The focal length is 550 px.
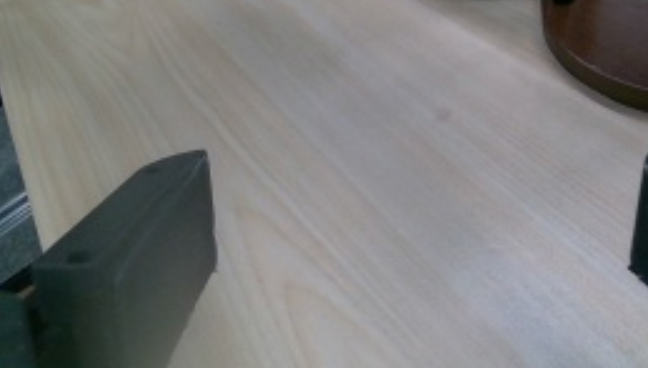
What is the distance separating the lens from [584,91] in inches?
7.11

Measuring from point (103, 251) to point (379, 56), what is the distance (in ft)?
0.58

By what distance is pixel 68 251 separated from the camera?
0.07m

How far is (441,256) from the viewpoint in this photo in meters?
0.16

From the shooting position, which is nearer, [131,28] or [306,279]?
[306,279]

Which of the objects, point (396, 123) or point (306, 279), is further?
point (396, 123)

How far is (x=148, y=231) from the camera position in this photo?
77mm

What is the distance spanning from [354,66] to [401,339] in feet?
0.39

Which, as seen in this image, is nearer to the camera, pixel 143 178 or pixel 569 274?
pixel 143 178

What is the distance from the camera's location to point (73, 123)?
0.27 meters

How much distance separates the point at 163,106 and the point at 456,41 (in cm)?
13.6

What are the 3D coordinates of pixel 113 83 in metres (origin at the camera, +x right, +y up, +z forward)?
(-0.105, 0.051, 0.282)

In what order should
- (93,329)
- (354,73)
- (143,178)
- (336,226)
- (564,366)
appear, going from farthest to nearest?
(354,73) → (336,226) → (564,366) → (143,178) → (93,329)

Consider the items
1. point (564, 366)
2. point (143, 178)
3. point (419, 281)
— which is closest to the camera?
point (143, 178)

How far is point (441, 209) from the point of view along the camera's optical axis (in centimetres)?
17.4

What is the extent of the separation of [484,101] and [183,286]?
0.459 feet

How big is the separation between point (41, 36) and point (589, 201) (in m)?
0.33

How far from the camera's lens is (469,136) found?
187 mm

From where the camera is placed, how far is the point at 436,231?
170mm

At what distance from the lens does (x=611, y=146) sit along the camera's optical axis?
16.5cm

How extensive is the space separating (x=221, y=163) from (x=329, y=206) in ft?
0.18

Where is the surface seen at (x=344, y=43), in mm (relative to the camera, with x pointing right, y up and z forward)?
(9, 63, 240)

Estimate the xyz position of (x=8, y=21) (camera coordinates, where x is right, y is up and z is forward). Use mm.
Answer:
(-208, 109, 372)
